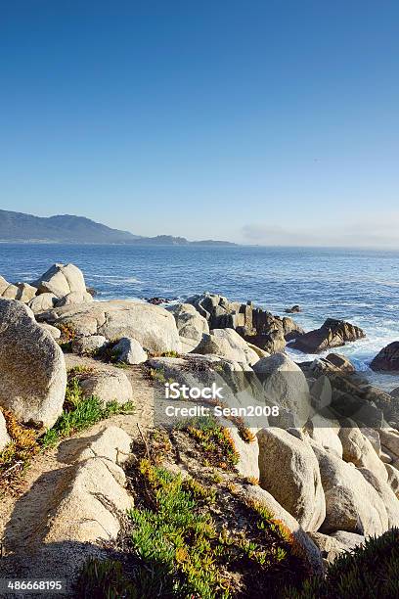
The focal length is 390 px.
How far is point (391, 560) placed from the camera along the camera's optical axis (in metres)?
5.91

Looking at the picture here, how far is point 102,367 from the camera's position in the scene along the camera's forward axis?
532 inches

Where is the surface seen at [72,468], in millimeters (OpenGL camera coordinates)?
(-2484, -3308, -7625)

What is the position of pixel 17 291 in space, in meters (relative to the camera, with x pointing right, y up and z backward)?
(-15.26, 0.70, -32.53)

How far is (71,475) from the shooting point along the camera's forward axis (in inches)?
290

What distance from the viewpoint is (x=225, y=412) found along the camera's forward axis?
11961mm

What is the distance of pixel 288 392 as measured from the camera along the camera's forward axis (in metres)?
16.7

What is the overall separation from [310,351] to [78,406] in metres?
33.5

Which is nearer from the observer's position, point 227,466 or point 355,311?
point 227,466

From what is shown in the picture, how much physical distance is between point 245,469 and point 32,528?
5.40m

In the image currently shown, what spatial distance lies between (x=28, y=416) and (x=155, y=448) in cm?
305

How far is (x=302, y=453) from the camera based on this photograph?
35.7ft

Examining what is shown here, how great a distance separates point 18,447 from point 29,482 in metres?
0.83

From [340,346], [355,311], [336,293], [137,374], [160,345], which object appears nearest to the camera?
[137,374]

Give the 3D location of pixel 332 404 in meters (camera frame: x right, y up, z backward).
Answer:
(8.24, -6.49, -24.00)

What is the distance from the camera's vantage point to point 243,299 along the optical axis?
64.4 meters

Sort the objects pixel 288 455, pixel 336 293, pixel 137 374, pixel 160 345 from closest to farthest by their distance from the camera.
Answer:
pixel 288 455
pixel 137 374
pixel 160 345
pixel 336 293

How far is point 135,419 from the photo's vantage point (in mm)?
10586

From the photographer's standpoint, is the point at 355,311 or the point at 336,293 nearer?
the point at 355,311

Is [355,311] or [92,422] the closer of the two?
[92,422]

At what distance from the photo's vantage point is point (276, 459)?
10.9m

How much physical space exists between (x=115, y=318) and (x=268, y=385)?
7.94m

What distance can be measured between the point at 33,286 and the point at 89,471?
32.3 metres
